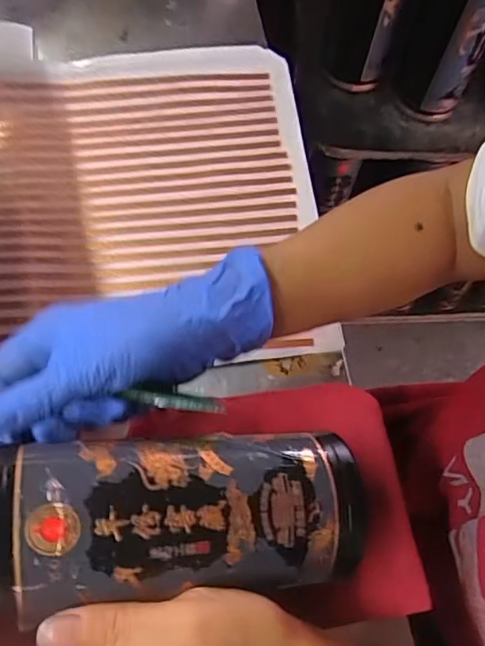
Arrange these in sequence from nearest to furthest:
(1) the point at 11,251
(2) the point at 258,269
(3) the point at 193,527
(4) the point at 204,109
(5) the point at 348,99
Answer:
1. (3) the point at 193,527
2. (2) the point at 258,269
3. (1) the point at 11,251
4. (4) the point at 204,109
5. (5) the point at 348,99

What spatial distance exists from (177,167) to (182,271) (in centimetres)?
9.9

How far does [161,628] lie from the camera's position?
0.193m

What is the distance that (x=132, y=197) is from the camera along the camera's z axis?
464 mm

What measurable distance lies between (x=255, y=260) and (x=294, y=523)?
14.1 cm

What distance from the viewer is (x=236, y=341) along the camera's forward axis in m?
0.290

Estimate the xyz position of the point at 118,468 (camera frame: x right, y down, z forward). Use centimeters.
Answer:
(-5.3, 6.3, 22.3)

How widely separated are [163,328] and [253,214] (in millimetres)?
212

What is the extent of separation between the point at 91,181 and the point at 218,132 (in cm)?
11.6

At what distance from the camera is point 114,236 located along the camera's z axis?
1.467 feet

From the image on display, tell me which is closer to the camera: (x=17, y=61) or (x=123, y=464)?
(x=123, y=464)

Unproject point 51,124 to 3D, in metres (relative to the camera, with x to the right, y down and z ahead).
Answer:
(-0.159, -0.161, 0.497)

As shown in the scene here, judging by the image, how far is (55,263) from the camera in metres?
0.437

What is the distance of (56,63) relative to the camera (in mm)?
522

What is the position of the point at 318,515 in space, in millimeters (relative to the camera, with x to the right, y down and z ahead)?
(35, 89, 230)

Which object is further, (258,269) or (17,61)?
(17,61)

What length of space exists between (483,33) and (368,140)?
0.141 m

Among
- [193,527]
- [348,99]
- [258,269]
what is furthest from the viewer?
[348,99]

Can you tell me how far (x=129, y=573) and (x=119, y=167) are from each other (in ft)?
1.169

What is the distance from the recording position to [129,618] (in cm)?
19.6

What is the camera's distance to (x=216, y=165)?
0.474 meters

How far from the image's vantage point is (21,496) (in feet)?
0.672
